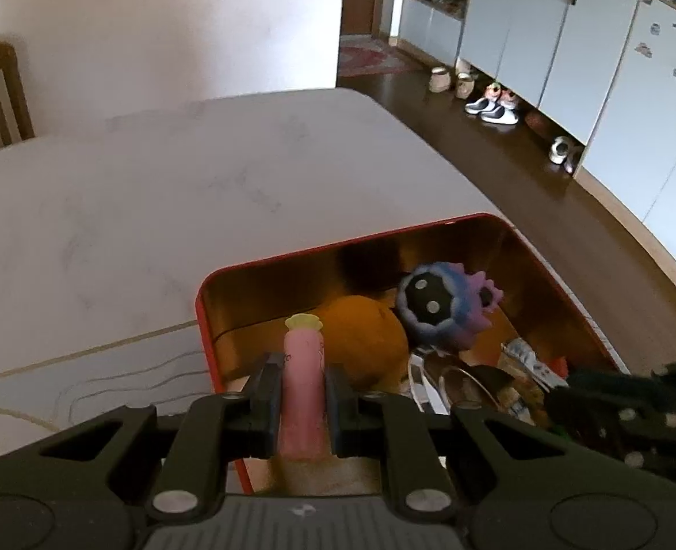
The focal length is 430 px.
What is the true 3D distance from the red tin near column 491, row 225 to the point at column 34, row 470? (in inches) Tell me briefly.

Approximately 9.8 inches.

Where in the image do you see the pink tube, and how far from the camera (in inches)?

column 304, row 395, 5.2 inches

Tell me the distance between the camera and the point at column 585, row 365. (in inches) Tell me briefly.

8.0 inches.

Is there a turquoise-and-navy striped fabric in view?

no

